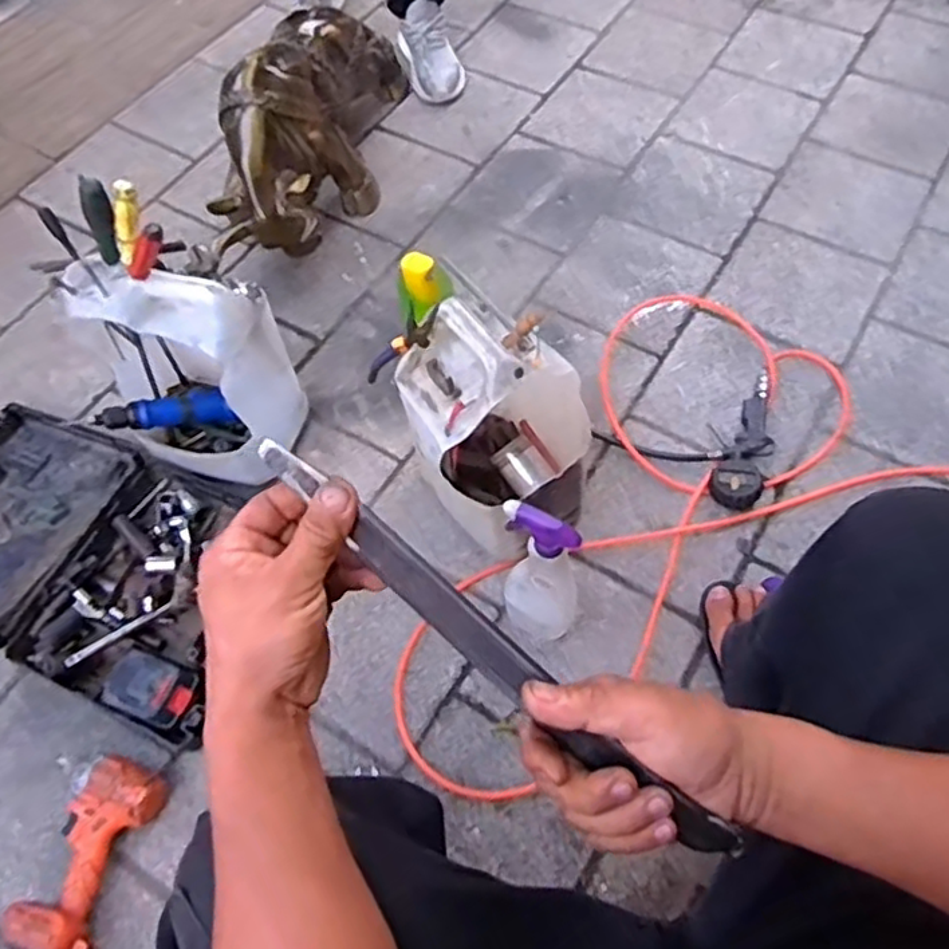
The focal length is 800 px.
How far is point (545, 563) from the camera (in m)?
0.904
